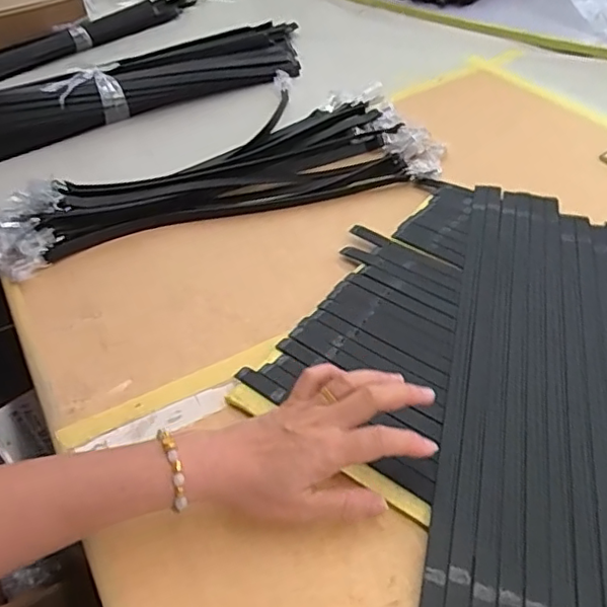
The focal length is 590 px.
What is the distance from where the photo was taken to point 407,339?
55.4 centimetres

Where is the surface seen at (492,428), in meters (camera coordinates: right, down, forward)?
(0.153, 0.100, 0.478)

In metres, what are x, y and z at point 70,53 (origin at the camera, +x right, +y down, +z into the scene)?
(-0.444, -0.478, 1.129)

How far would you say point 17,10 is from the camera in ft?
3.613

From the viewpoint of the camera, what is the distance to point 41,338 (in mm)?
600

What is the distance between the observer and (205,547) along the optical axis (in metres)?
0.431

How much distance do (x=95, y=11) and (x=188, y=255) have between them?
89.3 centimetres

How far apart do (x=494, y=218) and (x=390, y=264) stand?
0.141 meters

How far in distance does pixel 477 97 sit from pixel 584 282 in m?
0.416

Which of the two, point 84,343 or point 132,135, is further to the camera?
point 132,135

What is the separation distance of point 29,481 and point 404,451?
0.252 m

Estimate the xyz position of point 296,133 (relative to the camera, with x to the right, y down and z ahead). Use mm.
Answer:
(-10, -241, 834)

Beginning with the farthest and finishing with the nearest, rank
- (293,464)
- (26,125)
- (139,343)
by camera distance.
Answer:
(26,125), (139,343), (293,464)

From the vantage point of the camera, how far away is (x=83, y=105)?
887 millimetres

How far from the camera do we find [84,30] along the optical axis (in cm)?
113.1

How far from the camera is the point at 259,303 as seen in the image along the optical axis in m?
0.608

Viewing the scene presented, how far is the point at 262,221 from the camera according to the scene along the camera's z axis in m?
0.724

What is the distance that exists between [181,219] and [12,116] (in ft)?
1.088

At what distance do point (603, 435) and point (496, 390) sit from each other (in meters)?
0.087

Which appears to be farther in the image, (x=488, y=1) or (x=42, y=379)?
(x=488, y=1)

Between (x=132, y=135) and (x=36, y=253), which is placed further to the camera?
(x=132, y=135)

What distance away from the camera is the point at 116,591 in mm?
408

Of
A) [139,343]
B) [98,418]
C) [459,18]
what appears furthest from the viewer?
[459,18]
